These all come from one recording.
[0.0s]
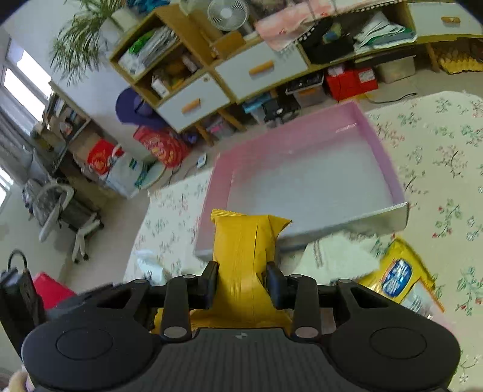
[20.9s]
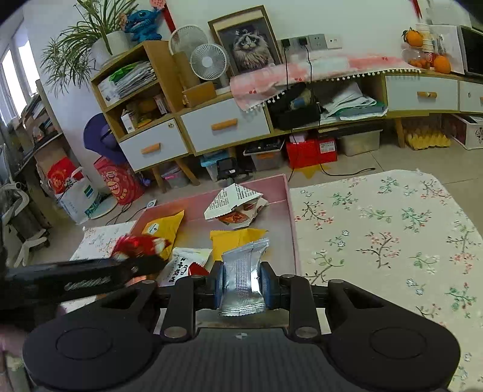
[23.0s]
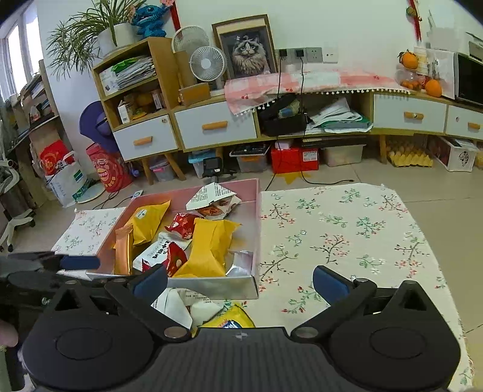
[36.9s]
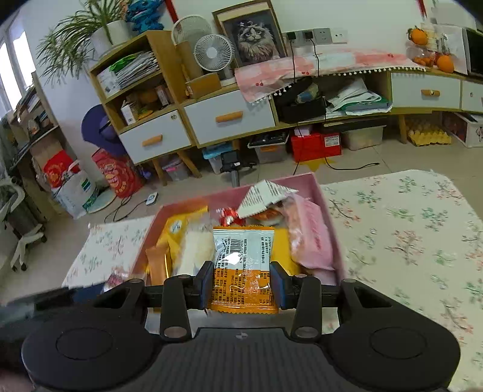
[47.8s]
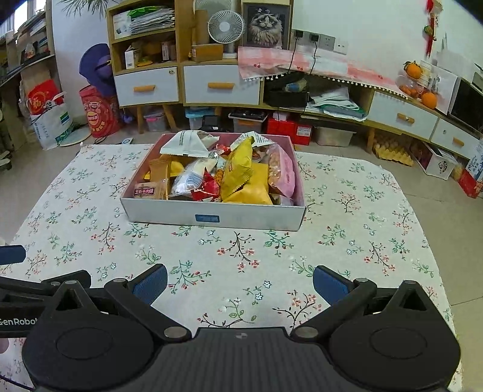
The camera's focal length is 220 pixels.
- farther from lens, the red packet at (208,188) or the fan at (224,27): the fan
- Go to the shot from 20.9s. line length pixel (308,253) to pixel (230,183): 749 millimeters
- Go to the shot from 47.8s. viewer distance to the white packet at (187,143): 324 millimeters
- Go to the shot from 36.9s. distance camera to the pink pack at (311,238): 209 millimeters
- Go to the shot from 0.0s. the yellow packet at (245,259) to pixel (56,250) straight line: 2531 millimeters
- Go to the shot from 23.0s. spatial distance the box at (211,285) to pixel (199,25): 1243 millimeters
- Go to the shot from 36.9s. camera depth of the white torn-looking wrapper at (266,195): 278 millimeters
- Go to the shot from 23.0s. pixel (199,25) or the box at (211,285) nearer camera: the box at (211,285)
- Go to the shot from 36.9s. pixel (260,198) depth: 278 millimeters
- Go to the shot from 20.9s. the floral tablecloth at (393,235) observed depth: 222 millimeters
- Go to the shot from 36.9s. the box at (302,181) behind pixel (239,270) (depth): 176 millimeters
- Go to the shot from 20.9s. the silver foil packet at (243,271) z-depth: 129 millimeters
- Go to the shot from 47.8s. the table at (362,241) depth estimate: 291 millimeters
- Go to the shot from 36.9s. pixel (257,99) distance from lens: 815 millimeters
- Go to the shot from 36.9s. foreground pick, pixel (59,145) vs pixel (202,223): pixel (202,223)
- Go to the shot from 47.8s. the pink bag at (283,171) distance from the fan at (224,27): 952 millimeters
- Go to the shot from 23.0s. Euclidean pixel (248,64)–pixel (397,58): 839 millimeters
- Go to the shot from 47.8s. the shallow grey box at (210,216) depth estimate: 284 millimeters
